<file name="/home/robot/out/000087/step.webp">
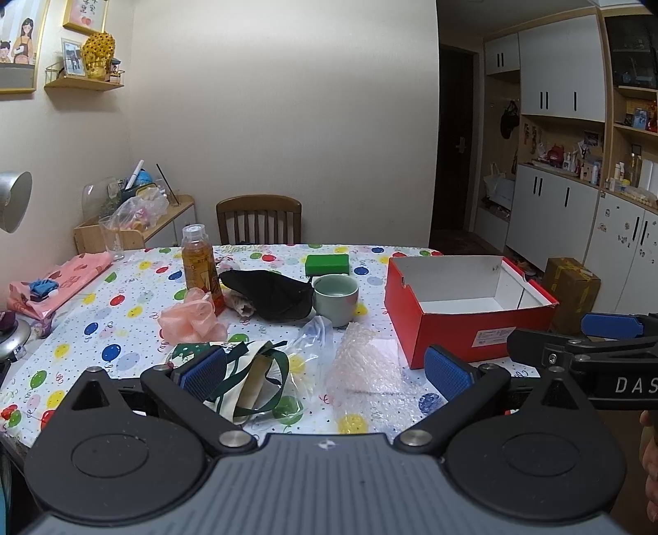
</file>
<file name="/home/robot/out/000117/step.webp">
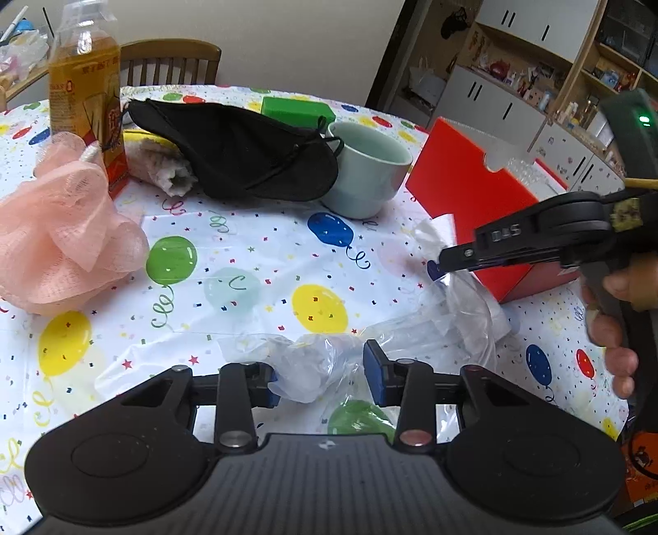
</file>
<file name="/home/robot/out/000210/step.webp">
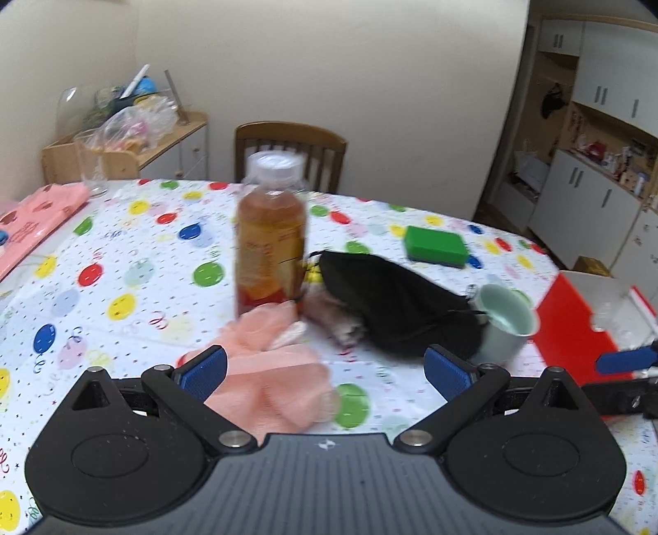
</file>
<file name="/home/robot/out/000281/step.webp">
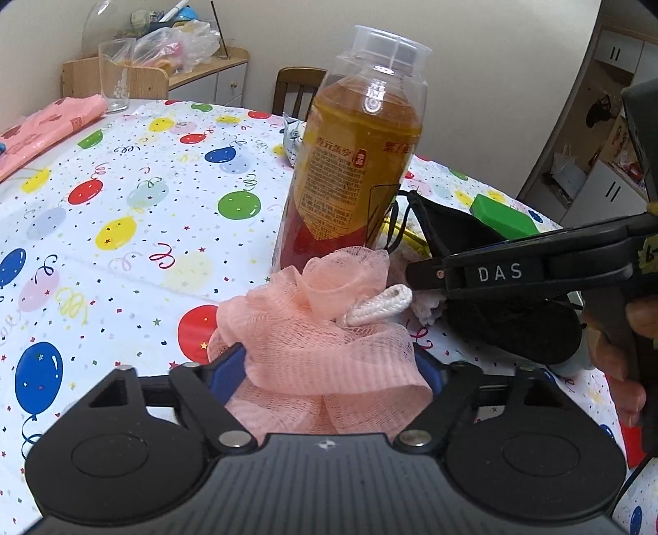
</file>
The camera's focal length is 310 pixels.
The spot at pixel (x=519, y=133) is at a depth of 38.4 inches.
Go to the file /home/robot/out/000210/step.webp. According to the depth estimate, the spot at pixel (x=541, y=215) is 81.7 inches from the camera.
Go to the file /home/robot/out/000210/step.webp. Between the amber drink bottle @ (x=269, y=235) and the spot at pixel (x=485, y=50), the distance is 51.0 inches.
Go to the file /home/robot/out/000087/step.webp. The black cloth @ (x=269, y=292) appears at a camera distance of 22.8 inches.
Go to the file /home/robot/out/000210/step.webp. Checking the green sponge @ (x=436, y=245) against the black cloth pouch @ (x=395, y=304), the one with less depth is the black cloth pouch.
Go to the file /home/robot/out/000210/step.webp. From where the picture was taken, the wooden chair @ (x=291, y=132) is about 42.0 inches away.
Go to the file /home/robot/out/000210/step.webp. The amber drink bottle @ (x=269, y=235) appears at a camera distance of 9.3 inches.
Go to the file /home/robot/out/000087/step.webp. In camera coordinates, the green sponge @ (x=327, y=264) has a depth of 28.4 inches.
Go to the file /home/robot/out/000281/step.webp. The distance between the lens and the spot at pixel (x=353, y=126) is 5.3 inches.
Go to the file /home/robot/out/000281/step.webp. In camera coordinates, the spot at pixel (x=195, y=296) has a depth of 7.8 inches.
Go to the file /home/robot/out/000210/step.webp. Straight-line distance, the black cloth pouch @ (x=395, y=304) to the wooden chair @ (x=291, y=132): 37.6 inches.
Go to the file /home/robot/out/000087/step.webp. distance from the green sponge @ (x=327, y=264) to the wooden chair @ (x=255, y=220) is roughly 34.3 inches
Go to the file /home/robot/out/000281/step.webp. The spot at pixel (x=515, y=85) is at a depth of 33.1 inches.
